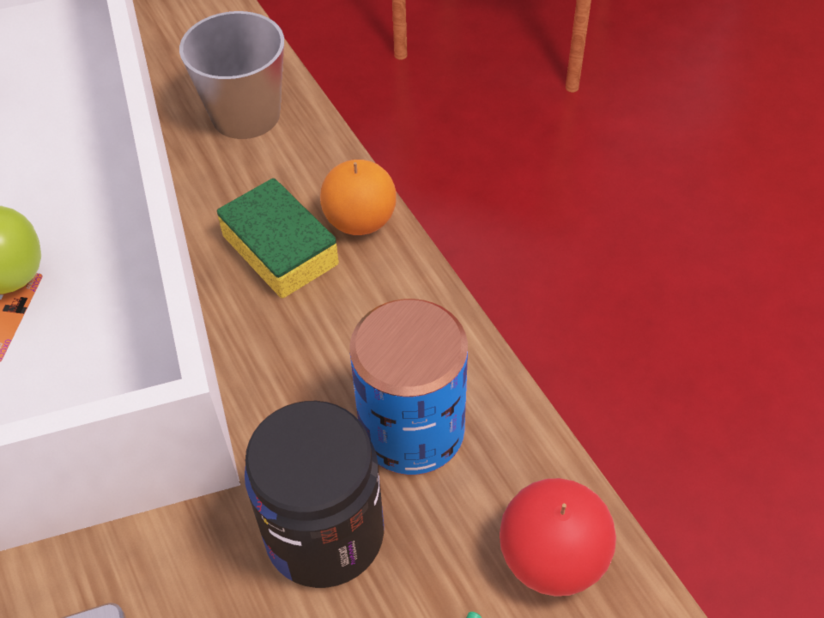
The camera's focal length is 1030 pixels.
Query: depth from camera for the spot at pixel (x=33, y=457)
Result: 609 mm.
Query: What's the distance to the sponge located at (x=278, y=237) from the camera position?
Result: 796 mm.
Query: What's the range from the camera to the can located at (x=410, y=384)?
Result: 621 mm.
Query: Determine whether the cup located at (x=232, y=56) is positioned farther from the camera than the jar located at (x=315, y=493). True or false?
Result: True.
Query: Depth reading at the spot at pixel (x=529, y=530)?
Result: 616 mm.
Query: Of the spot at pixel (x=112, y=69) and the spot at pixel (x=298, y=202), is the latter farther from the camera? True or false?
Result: False.
